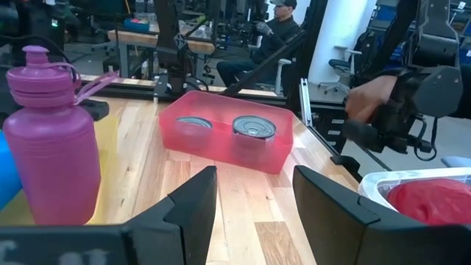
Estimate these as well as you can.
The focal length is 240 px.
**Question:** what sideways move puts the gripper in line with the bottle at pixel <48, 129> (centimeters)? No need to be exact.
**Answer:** 18 centimeters to the left

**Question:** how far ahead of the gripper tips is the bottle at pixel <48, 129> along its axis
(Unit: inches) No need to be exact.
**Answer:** about 4 inches

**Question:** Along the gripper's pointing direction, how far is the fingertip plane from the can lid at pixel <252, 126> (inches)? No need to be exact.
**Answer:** about 13 inches

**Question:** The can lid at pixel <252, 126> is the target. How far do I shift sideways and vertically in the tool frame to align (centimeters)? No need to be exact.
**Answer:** 2 centimeters to the right, then 9 centimeters down

